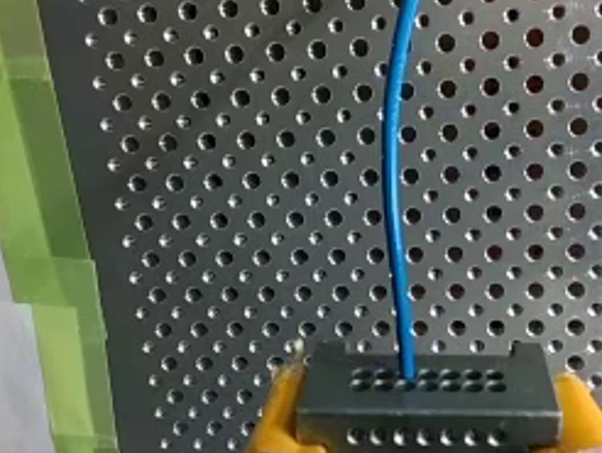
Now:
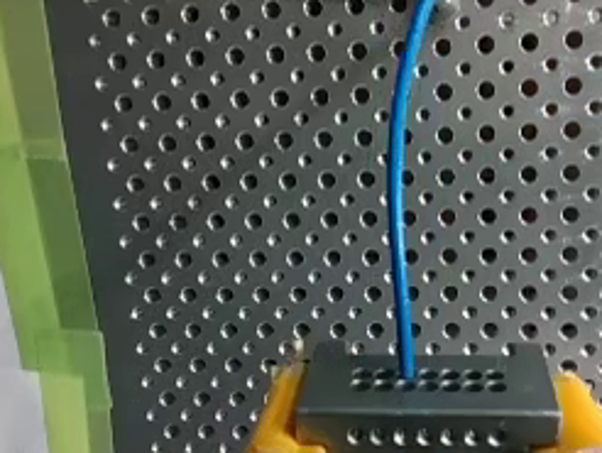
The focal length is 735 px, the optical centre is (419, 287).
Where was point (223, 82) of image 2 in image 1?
out of view
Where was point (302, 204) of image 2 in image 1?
[296, 121]
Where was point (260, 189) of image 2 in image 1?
[253, 106]
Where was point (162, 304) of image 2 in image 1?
[155, 231]
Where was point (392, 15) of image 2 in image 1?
out of view
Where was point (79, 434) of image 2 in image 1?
[75, 368]
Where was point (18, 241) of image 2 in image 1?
[3, 166]
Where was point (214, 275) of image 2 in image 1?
[207, 199]
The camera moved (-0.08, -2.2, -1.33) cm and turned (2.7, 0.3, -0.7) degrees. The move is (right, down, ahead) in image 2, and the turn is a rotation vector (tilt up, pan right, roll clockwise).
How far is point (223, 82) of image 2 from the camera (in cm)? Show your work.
In image 1: out of view, so can't triangulate
Depth by eye ≈ 36.0 cm
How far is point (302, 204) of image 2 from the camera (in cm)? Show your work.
In image 1: (296, 121)
Lens distortion: small
Without the rotation = (296, 121) rotated by (-2.7, -0.3, 0.7) degrees = (295, 155)
Shift in y = 155 − 204 = -49 px
Pixels from centre = 155 − 287 = -132 px
Depth = (focal length × move down − pixels from centre × move ahead) / shift = (735 × (-2.2) − (-132) × (-1.33)) / (-49) = (-1617 − 175.56) / (-49) = -1792.56 / (-49) = 36.6 cm
